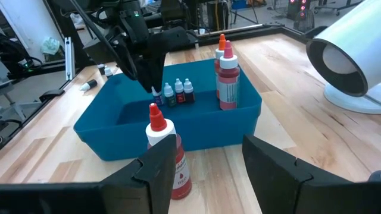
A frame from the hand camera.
measured depth of the red bottle at pixel x=182, y=177 ... 21 cm.
left-right and up-down from the gripper axis to the red bottle at pixel x=182, y=177 ... Left by 2 cm; down by 9 cm.
